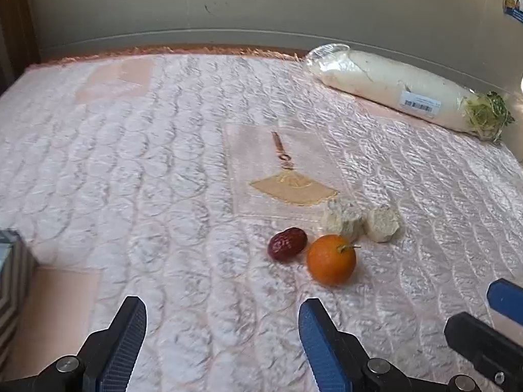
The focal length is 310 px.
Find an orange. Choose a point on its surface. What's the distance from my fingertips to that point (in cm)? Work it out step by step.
Where the fingertips would meet: pixel (220, 312), depth ≈ 13.1 cm
Orange: pixel (331, 256), depth ≈ 18.3 cm
Ahead = object depth − fingertip depth = 18.3 − 13.1 = 5.2 cm
Right of the fingertips ≈ 6.8 cm
Down from the fingertips ≈ -1.9 cm
Straight-line distance = √(ahead² + right² + down²) = √(5.2² + 6.8² + (-1.9)²) = 8.8 cm
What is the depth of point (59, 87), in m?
0.387
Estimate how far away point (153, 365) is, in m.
0.161
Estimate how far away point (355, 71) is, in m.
0.343
